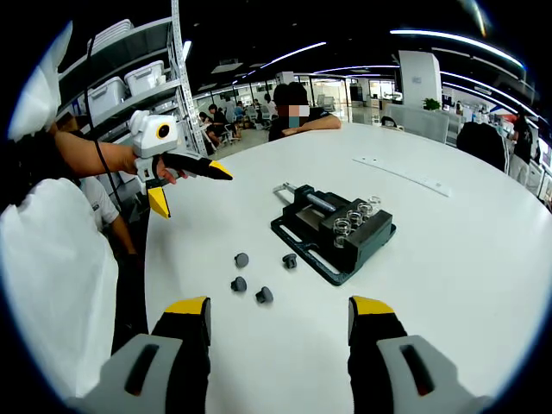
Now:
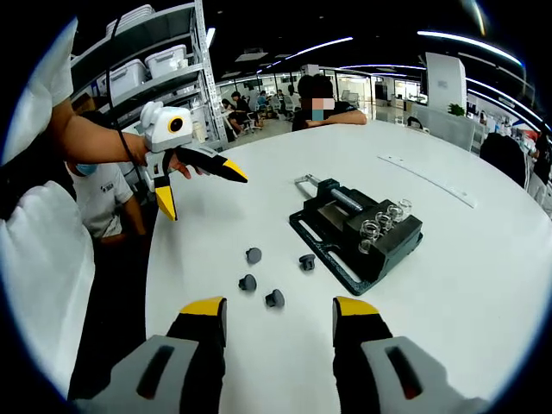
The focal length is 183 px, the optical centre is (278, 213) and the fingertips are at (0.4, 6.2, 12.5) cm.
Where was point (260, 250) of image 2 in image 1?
[247, 255]
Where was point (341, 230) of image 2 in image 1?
[317, 230]
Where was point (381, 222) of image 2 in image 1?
[352, 218]
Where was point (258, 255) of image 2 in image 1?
[245, 259]
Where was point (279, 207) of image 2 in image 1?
[261, 215]
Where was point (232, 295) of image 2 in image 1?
[225, 296]
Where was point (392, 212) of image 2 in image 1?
[362, 209]
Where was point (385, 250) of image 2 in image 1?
[357, 243]
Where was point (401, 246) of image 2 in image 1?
[372, 238]
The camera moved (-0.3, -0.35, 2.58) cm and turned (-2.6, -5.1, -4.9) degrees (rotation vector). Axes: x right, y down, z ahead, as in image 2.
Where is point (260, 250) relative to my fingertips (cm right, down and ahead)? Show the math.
In image 1: (247, 255)
Lens distortion: small
Corrected for the turn = (247, 255) rotated by (2.6, 5.1, 4.9) degrees = (261, 244)
Parallax in y = 244 - 250 = -6 px, too small to triangulate
Estimated depth ≈ 22.1 cm
Right of the camera = (x - centre x) · depth / focal length = (260 - 278) · 22.1 / 183 = -2.2 cm
Down from the camera = (y - centre y) · depth / focal length = (250 - 213) · 22.1 / 183 = 4.5 cm
From the fingertips = (right, down, depth) - fingertips = (-2.2, 4.5, 22.1) - (0.4, 6.2, 12.5) = (-2.6, -1.7, 9.6) cm
Between the fingers? no
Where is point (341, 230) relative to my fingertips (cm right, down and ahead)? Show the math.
In image 1: (317, 230)
Lens distortion: small
Corrected for the turn = (317, 230) rotated by (2.6, 5.1, 4.9) degrees = (333, 226)
Parallax in x = 333 - 341 = -8 px, too small to triangulate
Estimated depth ≈ 20.3 cm
Right of the camera ≈ 7.2 cm
Down from the camera ≈ 2.1 cm
From the fingertips = (right, down, depth) - fingertips = (7.2, 2.1, 20.3) - (0.4, 6.2, 12.5) = (6.8, -4.1, 7.8) cm
Between the fingers? no
